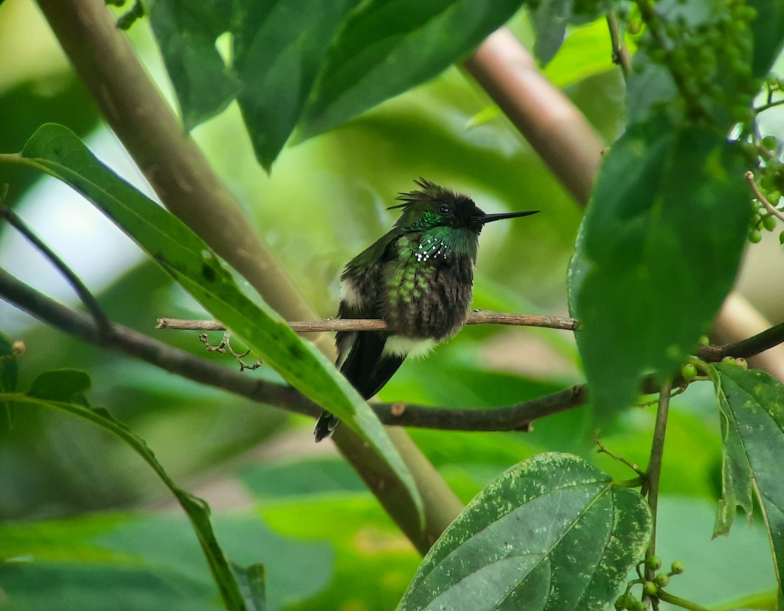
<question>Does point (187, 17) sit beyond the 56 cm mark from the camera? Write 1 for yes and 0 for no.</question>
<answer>0</answer>
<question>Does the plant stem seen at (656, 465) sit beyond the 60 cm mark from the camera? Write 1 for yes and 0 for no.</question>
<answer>0</answer>
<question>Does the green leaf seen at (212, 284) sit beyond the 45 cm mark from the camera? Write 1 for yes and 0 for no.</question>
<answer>0</answer>
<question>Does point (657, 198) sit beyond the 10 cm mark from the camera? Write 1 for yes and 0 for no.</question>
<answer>1</answer>
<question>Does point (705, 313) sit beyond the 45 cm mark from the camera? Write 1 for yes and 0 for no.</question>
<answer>0</answer>
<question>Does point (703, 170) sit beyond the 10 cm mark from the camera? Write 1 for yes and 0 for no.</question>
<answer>1</answer>
